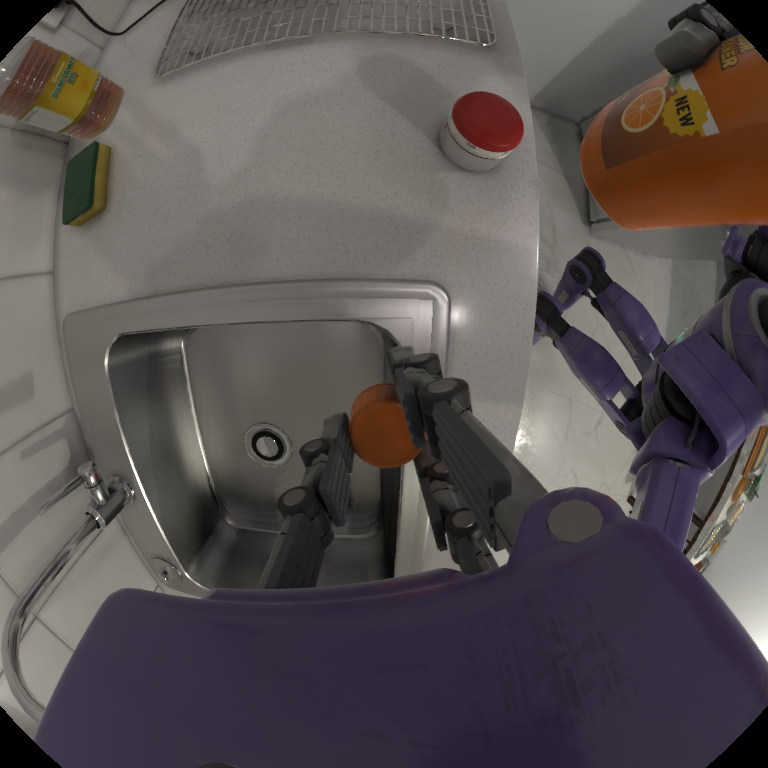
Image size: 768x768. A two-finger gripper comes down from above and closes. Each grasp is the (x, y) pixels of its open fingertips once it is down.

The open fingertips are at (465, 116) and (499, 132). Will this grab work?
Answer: No

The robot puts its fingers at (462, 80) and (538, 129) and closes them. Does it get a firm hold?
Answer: No

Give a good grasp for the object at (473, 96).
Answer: [[438, 107], [518, 160]]

